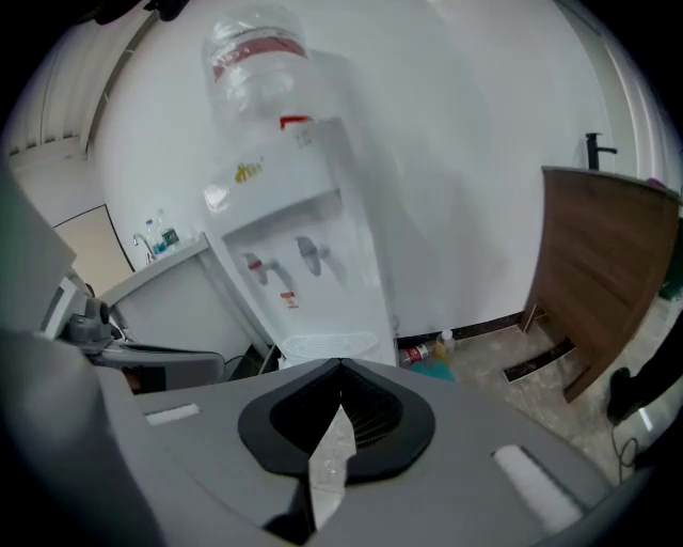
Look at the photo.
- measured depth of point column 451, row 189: 38.1 cm.
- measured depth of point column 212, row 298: 62.5 cm.
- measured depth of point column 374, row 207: 44.1 cm.
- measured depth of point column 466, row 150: 31.8 cm.
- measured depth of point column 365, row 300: 29.0 cm.
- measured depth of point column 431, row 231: 44.9 cm.
